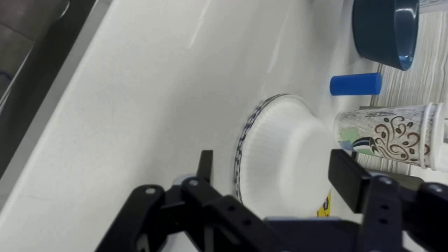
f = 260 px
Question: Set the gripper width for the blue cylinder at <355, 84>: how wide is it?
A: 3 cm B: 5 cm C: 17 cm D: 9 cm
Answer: A

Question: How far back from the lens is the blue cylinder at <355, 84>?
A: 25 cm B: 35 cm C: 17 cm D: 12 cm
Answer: B

